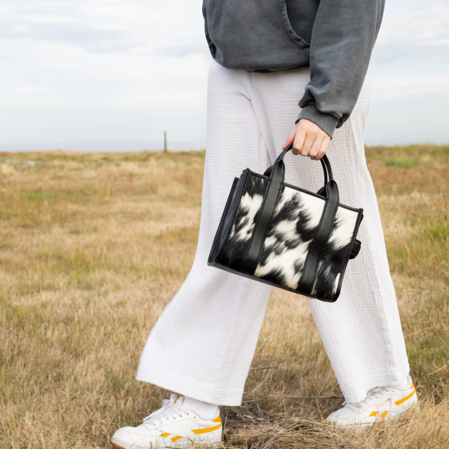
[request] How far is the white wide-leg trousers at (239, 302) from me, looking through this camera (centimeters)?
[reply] 174.1
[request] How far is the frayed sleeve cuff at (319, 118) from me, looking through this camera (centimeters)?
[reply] 152.8
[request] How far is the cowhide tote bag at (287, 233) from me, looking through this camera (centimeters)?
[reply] 154.9
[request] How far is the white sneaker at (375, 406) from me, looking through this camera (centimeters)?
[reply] 182.5
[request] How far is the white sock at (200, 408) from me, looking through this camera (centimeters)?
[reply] 176.2
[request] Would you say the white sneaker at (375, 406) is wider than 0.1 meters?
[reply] No.
